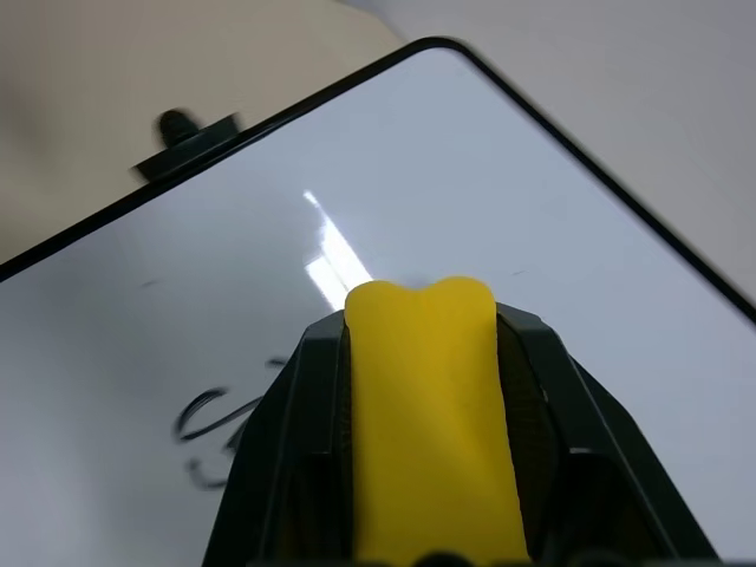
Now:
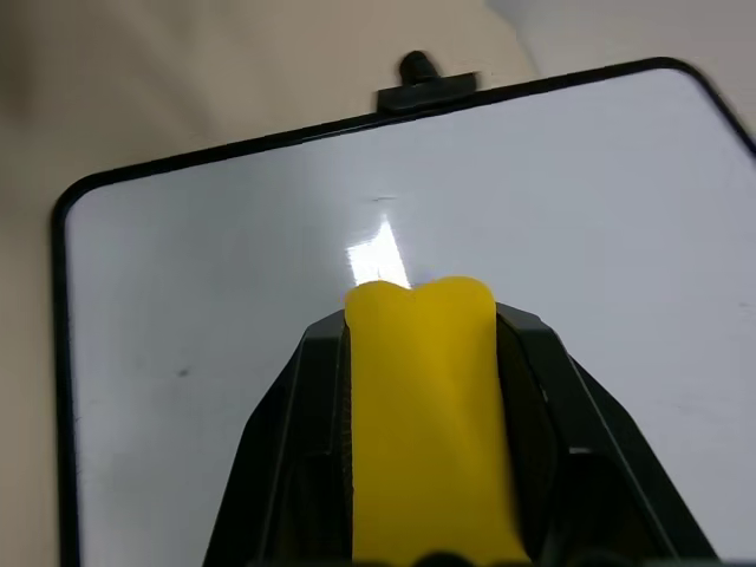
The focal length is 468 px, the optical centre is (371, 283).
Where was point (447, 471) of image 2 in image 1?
moved
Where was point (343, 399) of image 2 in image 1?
on the gripper
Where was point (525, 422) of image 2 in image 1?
on the gripper
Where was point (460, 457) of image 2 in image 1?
moved
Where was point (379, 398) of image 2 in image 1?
moved
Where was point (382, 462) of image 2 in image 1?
moved
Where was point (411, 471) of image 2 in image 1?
moved
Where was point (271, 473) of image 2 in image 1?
on the gripper
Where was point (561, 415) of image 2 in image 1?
on the gripper
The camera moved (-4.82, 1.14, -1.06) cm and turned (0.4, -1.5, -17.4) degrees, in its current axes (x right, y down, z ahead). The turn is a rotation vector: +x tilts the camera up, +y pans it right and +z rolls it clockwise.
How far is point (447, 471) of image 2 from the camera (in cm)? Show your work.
Same point in image 1: it moved, so can't triangulate
Depth ≈ 7.3 cm
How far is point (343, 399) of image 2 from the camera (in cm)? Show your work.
Same point in image 1: it moves with the camera, so can't triangulate
Depth ≈ 7.1 cm
